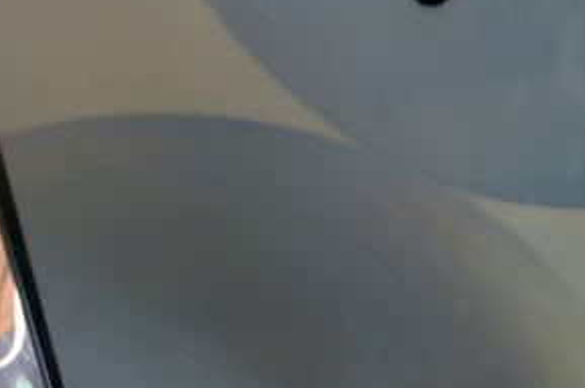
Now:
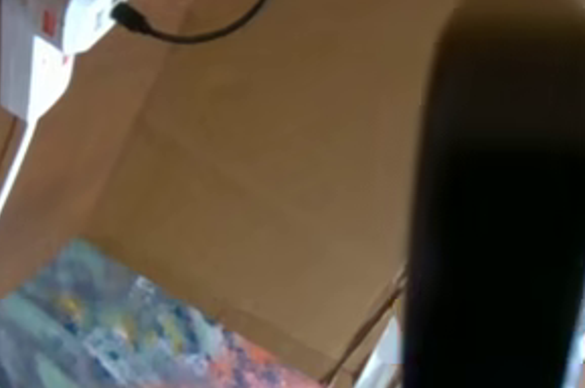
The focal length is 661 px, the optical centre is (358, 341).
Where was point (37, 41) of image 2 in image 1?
hidden
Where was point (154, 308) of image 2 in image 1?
hidden
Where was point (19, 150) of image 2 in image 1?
hidden
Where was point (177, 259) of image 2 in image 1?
hidden
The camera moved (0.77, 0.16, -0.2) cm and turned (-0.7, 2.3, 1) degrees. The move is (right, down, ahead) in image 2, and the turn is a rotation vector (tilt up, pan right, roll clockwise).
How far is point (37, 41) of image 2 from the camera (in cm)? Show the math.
In image 1: hidden, so can't triangulate
Estimated depth ≈ 42.3 cm
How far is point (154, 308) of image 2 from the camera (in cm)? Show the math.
In image 1: hidden, so can't triangulate
Estimated depth ≈ 105.4 cm
